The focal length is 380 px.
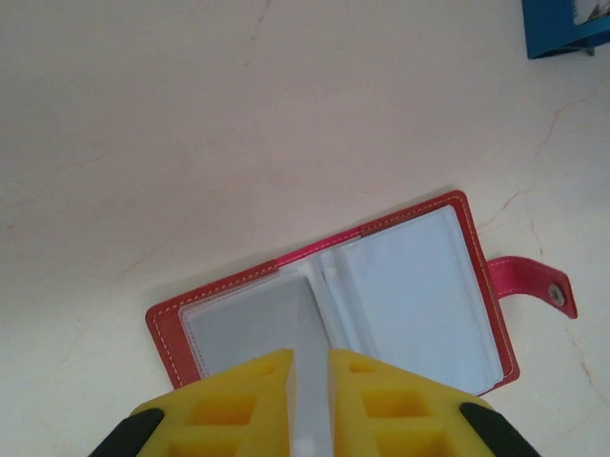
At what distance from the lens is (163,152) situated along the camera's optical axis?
0.521 feet

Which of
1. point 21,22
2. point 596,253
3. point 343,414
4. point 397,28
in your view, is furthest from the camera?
point 596,253

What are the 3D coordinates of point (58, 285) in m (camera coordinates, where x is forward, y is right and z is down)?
(0.151, -0.100, 0.023)

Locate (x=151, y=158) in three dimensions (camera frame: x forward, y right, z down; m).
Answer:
(0.158, -0.065, -0.029)

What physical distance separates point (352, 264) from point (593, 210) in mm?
147

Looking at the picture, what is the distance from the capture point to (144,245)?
0.16 metres

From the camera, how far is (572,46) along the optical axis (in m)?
0.20

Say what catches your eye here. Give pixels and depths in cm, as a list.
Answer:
- pale grey credit card (312, 333): 17.3 cm
- red card holder (400, 228): 18.2 cm

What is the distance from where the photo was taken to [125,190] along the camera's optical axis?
6.13 inches

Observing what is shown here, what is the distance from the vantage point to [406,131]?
0.602ft

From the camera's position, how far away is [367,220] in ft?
0.59

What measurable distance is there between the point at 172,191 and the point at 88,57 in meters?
0.06

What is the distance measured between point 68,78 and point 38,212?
56 mm

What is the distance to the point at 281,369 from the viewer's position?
78mm

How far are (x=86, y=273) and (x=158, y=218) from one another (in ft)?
0.12

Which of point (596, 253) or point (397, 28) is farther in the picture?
point (596, 253)

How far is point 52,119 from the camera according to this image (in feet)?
0.49

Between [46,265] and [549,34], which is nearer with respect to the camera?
[46,265]
